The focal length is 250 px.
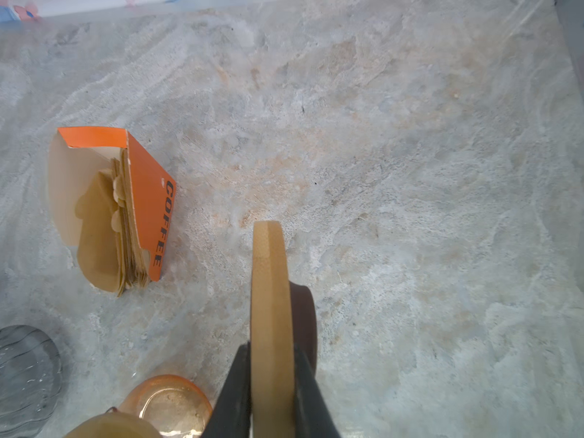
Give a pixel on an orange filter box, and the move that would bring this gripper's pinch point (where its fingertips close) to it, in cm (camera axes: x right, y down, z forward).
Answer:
(119, 208), offset (-13.3, -5.8, 9.7)

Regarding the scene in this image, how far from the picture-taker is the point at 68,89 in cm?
31.7

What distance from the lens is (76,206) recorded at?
7.38 inches

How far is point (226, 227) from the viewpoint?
279 mm

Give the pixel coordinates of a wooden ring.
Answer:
(269, 303)

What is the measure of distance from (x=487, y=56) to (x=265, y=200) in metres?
0.314

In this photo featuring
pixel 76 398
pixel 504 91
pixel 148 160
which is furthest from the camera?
pixel 504 91

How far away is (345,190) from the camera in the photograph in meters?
0.289

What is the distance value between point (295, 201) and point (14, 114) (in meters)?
0.412

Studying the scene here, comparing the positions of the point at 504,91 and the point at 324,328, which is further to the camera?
the point at 504,91

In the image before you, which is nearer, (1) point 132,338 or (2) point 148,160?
(2) point 148,160

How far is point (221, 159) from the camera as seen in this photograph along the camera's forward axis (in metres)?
0.296

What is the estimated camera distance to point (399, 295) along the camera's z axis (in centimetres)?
26.7

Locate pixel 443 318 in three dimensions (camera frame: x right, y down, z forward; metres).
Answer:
(0.151, 0.094, 0.263)

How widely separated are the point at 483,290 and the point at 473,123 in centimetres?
17.5

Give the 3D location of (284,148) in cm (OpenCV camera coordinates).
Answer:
(-1.1, -8.1, 29.9)

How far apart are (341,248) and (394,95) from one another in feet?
0.621

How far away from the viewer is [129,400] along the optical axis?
235 mm

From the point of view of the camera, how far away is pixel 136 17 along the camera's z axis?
1.113ft
